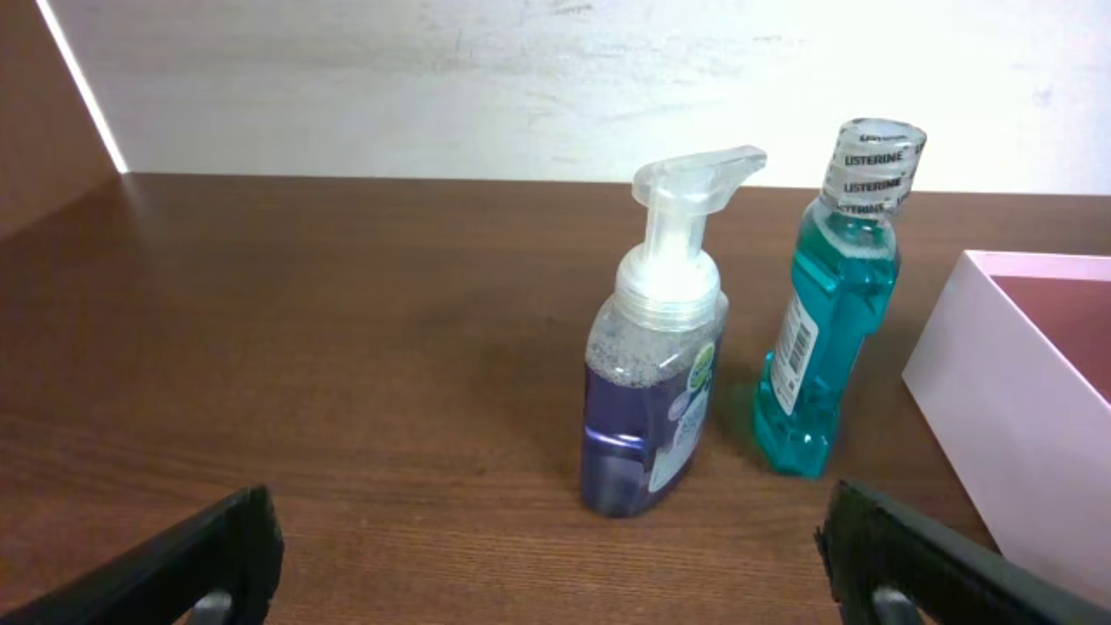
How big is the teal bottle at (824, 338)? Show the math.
Physical size ≈ 17.2 cm
Opposite edges: (789, 473), (883, 121)
Apparent size = √((883 − 789)² + (473 − 121)²) = 364 px
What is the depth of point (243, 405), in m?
0.34
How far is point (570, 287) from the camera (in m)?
0.44
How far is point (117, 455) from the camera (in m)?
0.31
